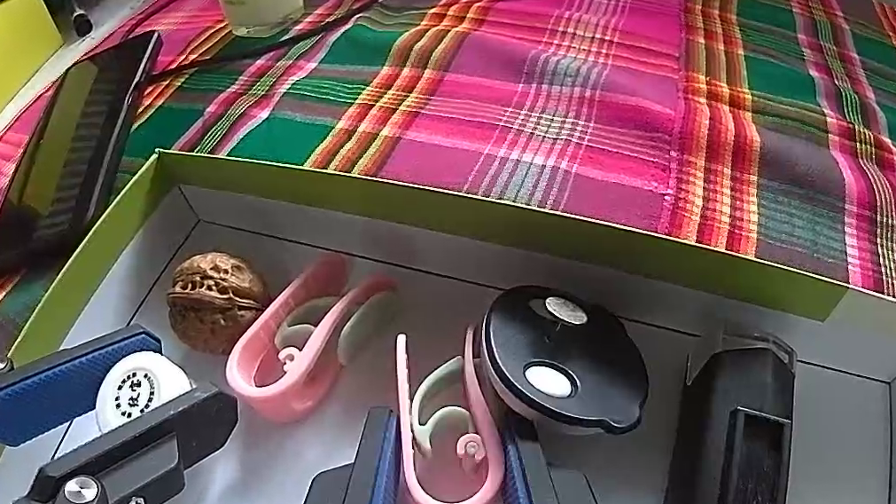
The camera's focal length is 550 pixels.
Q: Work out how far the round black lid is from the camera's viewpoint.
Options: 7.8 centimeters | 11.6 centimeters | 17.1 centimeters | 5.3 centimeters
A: 11.6 centimeters
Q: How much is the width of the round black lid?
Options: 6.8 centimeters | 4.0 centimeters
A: 4.0 centimeters
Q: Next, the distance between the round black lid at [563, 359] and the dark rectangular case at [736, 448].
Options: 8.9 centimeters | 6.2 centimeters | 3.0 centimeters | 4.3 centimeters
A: 4.3 centimeters
